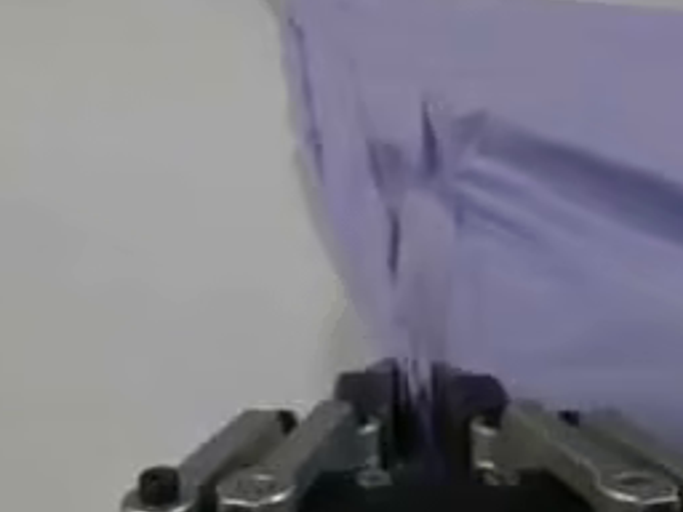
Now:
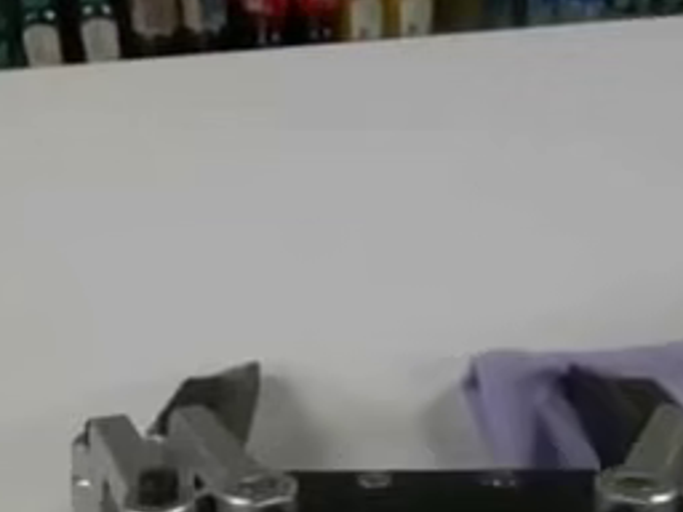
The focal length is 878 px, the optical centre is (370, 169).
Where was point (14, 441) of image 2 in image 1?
[45, 4]
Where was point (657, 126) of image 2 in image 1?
out of view
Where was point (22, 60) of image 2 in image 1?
out of view
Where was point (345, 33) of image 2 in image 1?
out of view
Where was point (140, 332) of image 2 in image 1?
out of view
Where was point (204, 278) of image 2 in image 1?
out of view
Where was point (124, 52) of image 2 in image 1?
out of view
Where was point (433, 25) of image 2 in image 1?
out of view
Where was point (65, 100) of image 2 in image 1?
out of view
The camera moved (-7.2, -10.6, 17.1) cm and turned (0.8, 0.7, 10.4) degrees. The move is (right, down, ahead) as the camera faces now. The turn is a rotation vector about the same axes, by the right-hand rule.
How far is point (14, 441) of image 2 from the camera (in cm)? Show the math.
Same point in image 1: (45, 4)
Lens distortion: small
Corrected for the turn = (45, 4) rotated by (-0.8, -0.7, -10.4) degrees = (10, 78)
Disparity in y = 78 − 441 = -363 px
Pixels from centre = 78 − 169 = -91 px
Depth = (focal length × move down − pixels from centre × move ahead) ÷ disparity = (878 × (-10.6) − (-91) × 17.1) ÷ (-363) = (-9306.8 − (-1556.1)) ÷ (-363) = -7750.7 ÷ (-363) = 21.4 cm
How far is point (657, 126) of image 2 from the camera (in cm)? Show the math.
Same point in image 1: out of view, so can't triangulate
Estimated depth ≈ 33.3 cm
